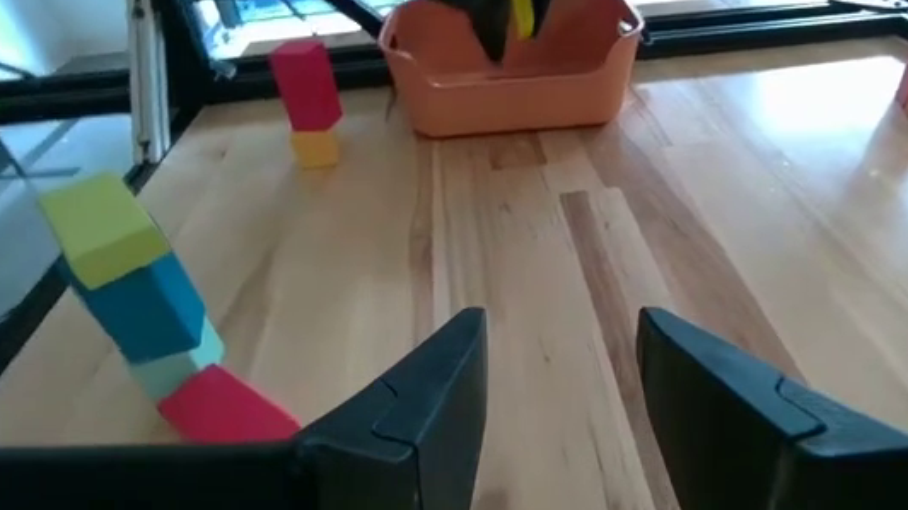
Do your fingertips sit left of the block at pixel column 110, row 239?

nope

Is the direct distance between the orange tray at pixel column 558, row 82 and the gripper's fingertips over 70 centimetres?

nope

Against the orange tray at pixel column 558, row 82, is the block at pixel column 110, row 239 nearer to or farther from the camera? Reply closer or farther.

closer

